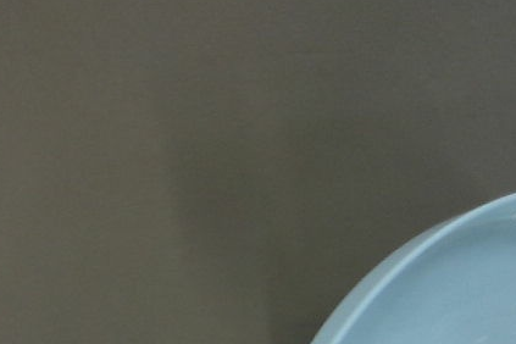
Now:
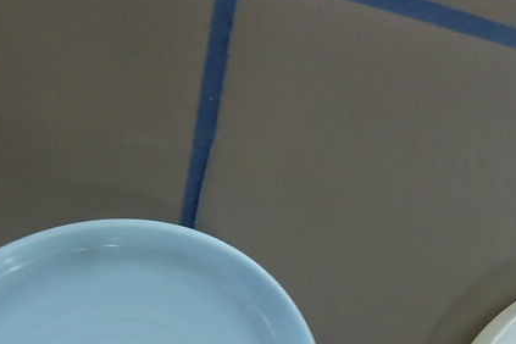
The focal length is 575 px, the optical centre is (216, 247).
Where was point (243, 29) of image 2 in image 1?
out of view
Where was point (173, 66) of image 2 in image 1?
out of view
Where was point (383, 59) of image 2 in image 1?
out of view
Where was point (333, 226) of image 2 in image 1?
out of view
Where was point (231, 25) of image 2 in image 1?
out of view
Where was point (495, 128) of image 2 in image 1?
out of view
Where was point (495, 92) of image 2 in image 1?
out of view
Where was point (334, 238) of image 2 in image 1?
out of view
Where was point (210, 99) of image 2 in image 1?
out of view
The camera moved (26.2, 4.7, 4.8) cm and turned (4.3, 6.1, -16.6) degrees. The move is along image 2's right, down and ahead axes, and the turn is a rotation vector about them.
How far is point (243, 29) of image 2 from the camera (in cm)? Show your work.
Same point in image 1: out of view, so can't triangulate
Depth by eye: about 24.1 cm
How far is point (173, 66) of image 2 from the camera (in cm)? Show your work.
Same point in image 1: out of view, so can't triangulate
Depth by eye: about 23.3 cm
